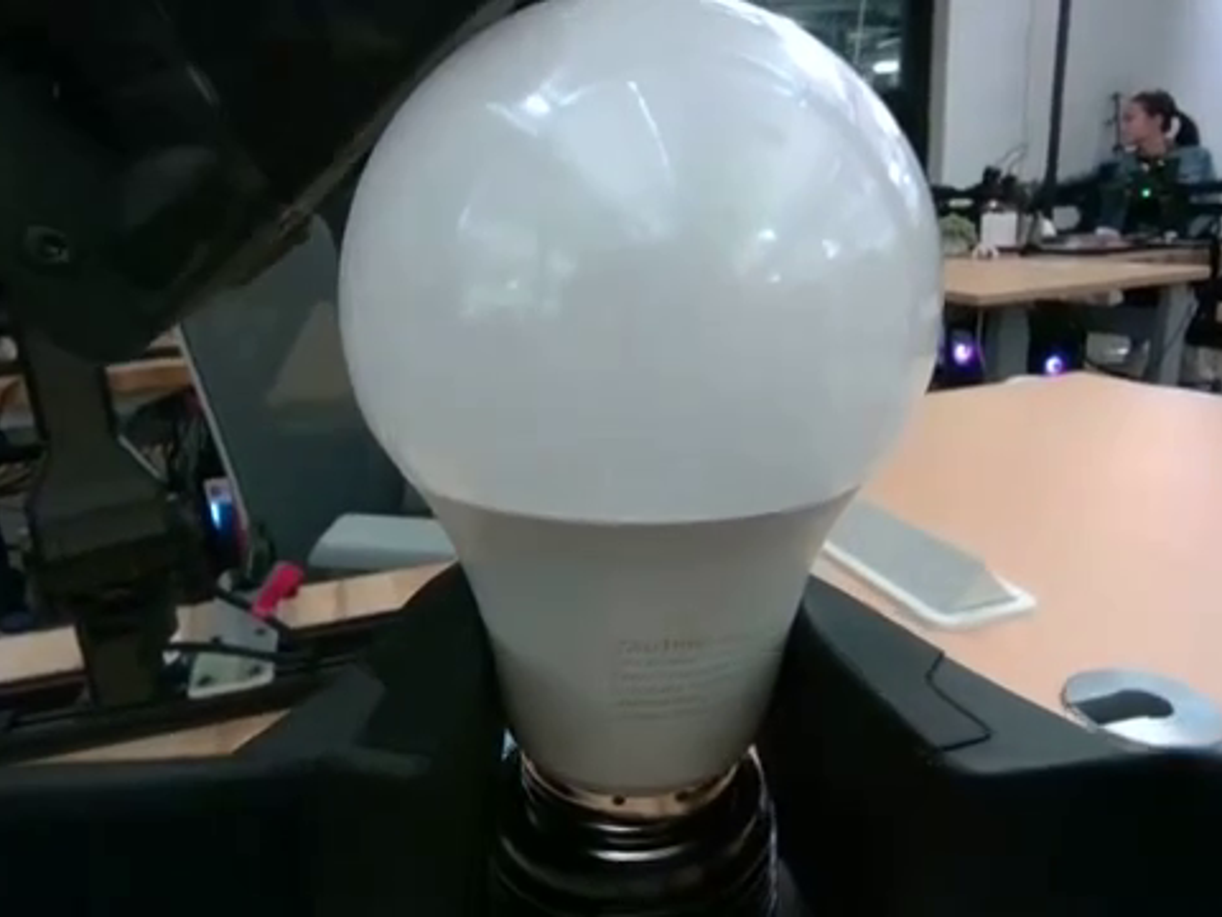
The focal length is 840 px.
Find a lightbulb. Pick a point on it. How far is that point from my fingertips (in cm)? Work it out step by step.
Where the fingertips would meet: pixel (649, 600), depth ~ 10.9 cm
Lightbulb: pixel (642, 383), depth ~ 6.5 cm
Ahead = object depth - fingertip depth = 6.5 - 10.9 = -4.4 cm
Right of the fingertips ~ -0.5 cm
Down from the fingertips ~ -2.4 cm
Straight-line distance = sqrt(ahead**2 + right**2 + down**2) = sqrt((-4.4)**2 + (-0.5)**2 + (-2.4)**2) = 5.0 cm
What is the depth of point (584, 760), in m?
0.09
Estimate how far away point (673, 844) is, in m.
0.09
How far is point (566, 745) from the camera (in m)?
0.09
